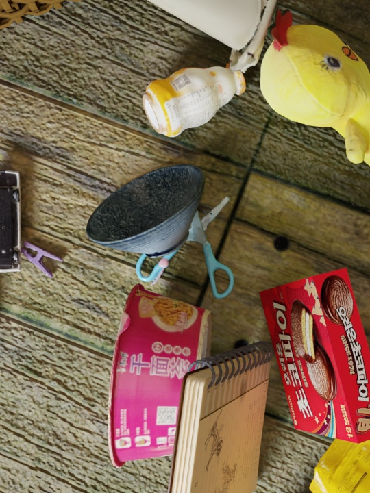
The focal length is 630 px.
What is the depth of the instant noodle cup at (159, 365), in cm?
61.7
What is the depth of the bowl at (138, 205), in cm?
66.6
